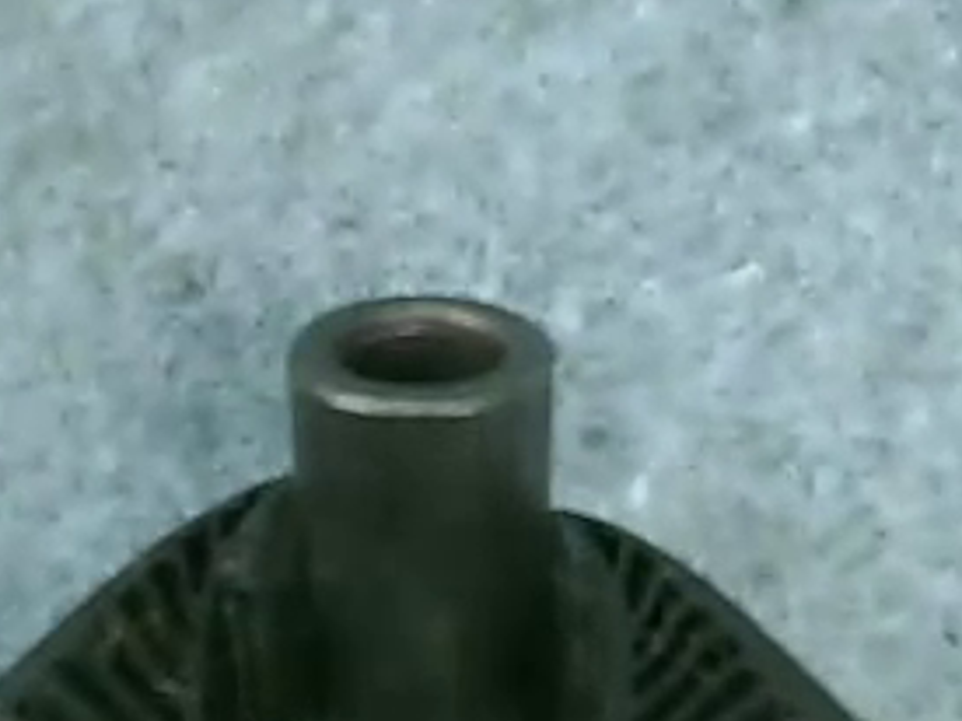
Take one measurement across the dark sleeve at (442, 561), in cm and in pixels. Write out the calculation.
Real size ≈ 1.7 cm
Opposite edges: (308, 569), (553, 556)
Apparent size = √((553 - 308)² + (569 - 556)²) = 245 px
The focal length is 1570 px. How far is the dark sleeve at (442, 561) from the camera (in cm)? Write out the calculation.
Depth = focal length · real size / apparent size = 1570 · 1.7 / 245 = 10.9 cm
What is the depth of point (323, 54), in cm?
14.4
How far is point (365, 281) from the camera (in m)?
0.144
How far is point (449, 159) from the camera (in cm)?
14.3
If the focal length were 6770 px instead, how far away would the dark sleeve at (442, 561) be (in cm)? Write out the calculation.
Depth = focal length · real size / apparent size = 6770 · 1.7 / 245 = 47.0 cm
